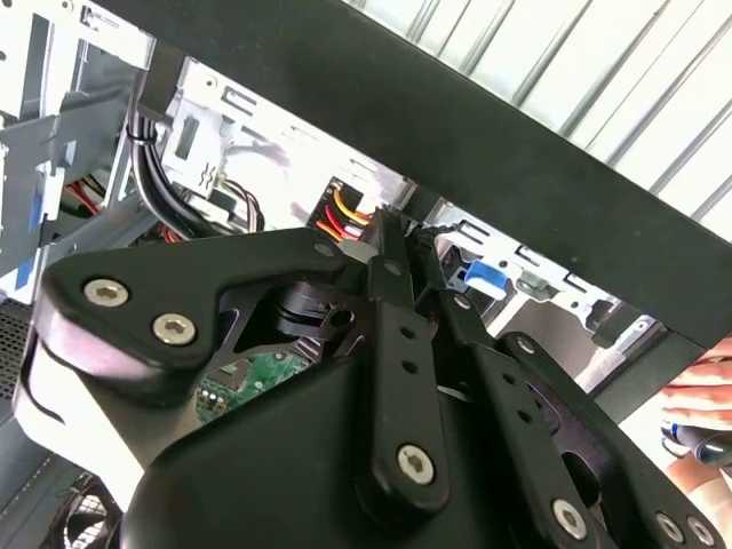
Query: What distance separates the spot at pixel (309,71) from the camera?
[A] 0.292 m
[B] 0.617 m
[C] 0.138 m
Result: [C]
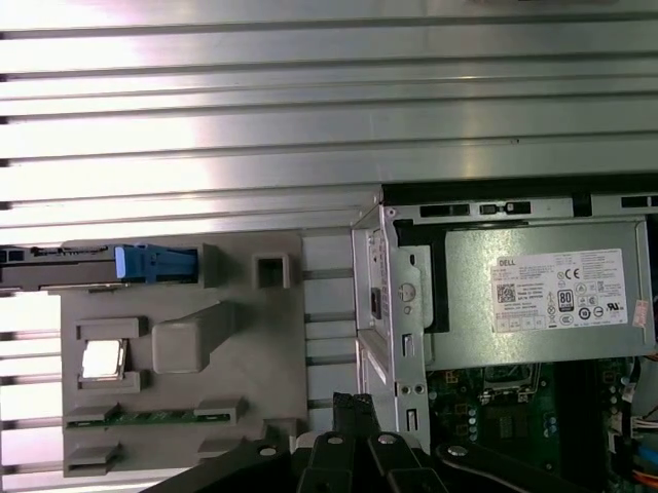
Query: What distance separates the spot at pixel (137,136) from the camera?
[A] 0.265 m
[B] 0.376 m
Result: [B]
